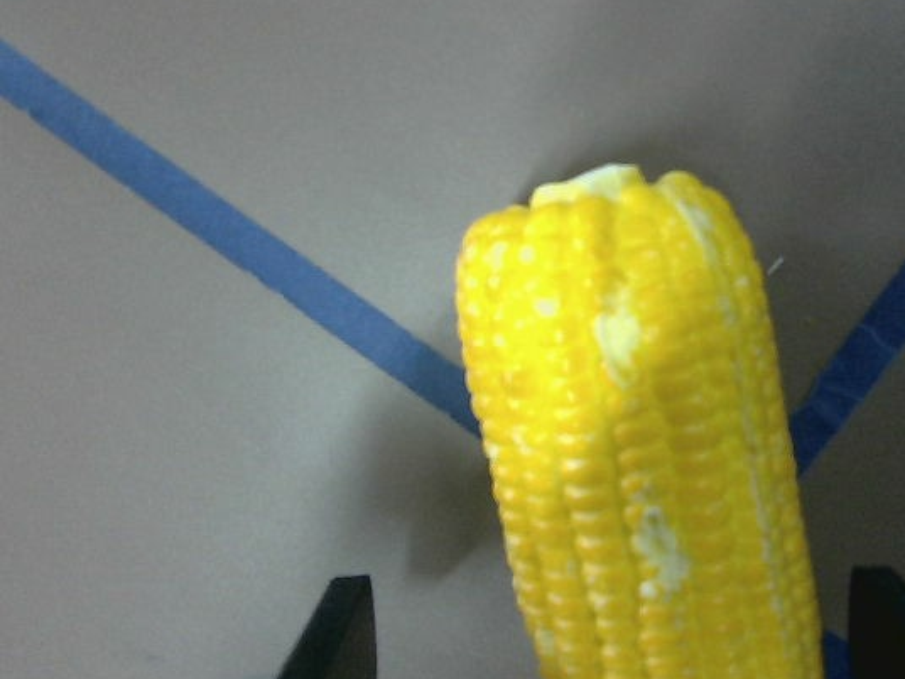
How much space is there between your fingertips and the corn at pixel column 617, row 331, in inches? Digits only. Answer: 2.9
